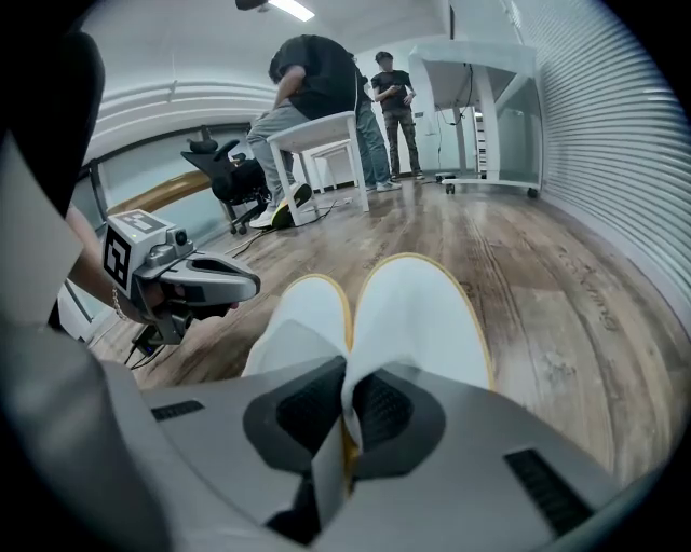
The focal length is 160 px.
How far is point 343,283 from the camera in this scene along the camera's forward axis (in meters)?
0.270

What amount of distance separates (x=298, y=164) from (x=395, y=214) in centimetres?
332.4

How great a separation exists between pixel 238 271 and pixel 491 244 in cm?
44.2

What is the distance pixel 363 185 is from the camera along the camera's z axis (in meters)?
0.644

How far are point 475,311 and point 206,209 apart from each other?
10.351 ft

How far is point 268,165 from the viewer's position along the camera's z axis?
663 millimetres

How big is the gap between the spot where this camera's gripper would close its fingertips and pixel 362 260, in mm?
236

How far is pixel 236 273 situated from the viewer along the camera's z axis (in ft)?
0.570

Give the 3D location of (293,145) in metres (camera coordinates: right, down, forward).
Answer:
(-0.262, -0.633, 0.638)

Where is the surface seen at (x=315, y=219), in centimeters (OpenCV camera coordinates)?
(-15.9, -28.4, 77.4)

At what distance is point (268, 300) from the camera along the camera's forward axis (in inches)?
10.80

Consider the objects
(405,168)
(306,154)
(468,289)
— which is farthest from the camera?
(306,154)

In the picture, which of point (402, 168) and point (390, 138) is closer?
point (390, 138)

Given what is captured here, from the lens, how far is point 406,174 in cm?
245.5

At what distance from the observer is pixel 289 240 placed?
570 mm

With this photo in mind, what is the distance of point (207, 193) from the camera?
192.9 cm

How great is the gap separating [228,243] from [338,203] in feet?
2.648

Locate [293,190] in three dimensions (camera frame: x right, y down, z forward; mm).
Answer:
(-255, -404, 689)

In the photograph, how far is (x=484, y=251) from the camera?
254 millimetres

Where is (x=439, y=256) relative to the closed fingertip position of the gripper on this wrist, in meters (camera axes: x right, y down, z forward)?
(0.174, -0.091, 0.168)

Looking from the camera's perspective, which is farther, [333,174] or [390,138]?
[333,174]

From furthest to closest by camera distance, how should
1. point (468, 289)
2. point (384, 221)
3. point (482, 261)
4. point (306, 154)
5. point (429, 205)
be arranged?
point (306, 154)
point (429, 205)
point (384, 221)
point (482, 261)
point (468, 289)

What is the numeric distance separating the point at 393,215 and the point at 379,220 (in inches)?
2.92

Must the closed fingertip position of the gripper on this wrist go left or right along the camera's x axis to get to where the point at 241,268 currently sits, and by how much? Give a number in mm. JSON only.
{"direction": "left", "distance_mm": 128}

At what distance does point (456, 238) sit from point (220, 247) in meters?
1.261

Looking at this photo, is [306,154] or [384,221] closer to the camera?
[384,221]
